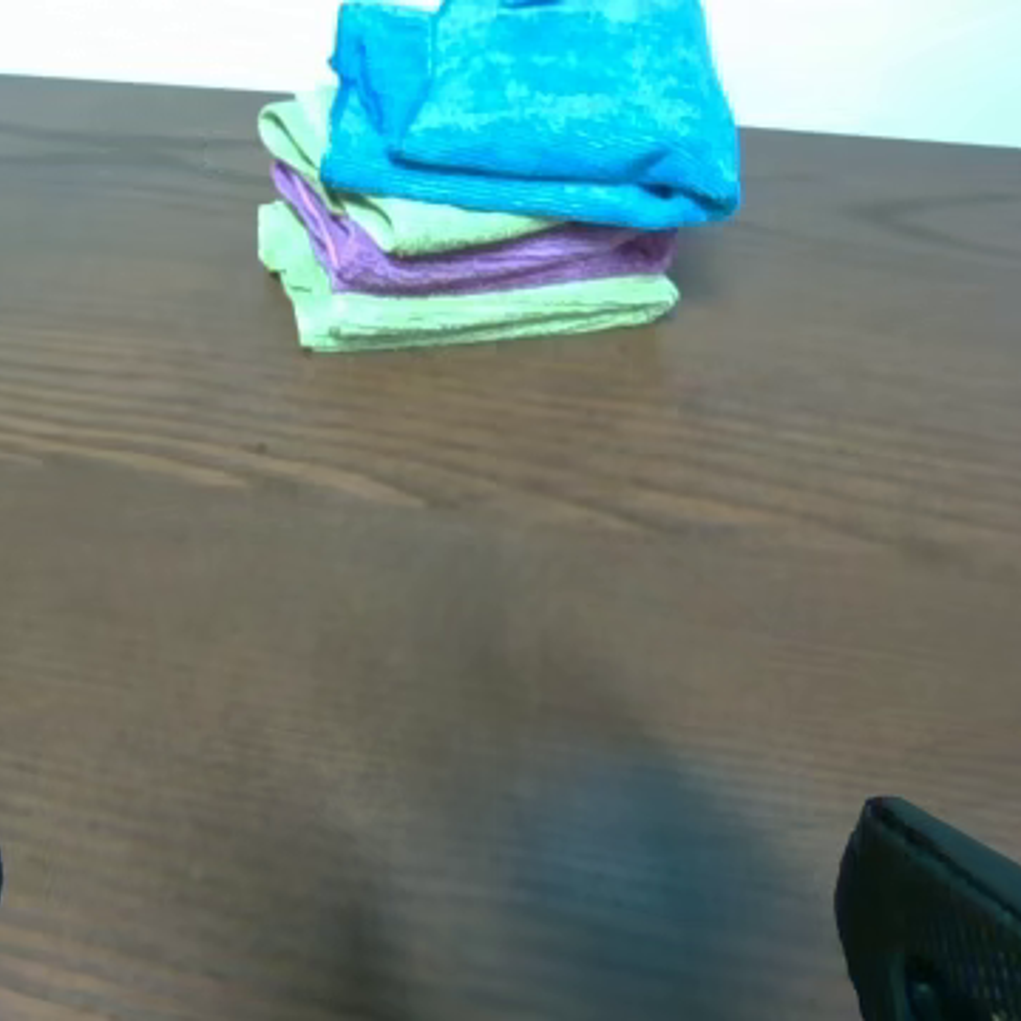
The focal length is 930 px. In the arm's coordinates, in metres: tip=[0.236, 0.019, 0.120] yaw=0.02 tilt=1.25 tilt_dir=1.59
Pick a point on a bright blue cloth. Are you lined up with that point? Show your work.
Bright blue cloth: pixel (534, 109)
Where the gripper would land if lowered straight down: below the image
Gap right in the image ≈ 0.044 m
Gap up in the image ≈ 0.286 m
Image right, in the arm's axes = (cos(yaw), sin(yaw)) = (cos(0.02), sin(0.02)) = (1.000, 0.020)
Image up, in the arm's axes = (-sin(yaw), cos(yaw)) = (-0.020, 1.000)
Move = gap right × image right + gap up × image up = 0.044 × (1.000, 0.020) + 0.286 × (-0.020, 1.000) = (0.038, 0.287) m
New position = tip + move = (0.236, 0.019) + (0.038, 0.287) = (0.274, 0.306) m
Distance to move = √(0.038² + 0.287²) = 0.290 m
Lined up (within 0.02 m)? 0.290 ≥ 0.02, so no
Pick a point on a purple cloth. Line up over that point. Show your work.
Purple cloth: pixel (565, 253)
Where the gripper would land if lowered straight down: below the image
Gap right in the image ≈ 0.062 m
Gap up in the image ≈ 0.283 m
Image right, in the arm's axes = (cos(yaw), sin(yaw)) = (cos(0.02), sin(0.02)) = (1.000, 0.020)
Image up, in the arm's axes = (-sin(yaw), cos(yaw)) = (-0.020, 1.000)
Move = gap right × image right + gap up × image up = 0.062 × (1.000, 0.020) + 0.283 × (-0.020, 1.000) = (0.056, 0.284) m
New position = tip + move = (0.236, 0.019) + (0.056, 0.284) = (0.292, 0.303) m
Distance to move = √(0.056² + 0.284²) = 0.289 m
Lined up already (within 0.02 m)? 0.289 ≥ 0.02, so no
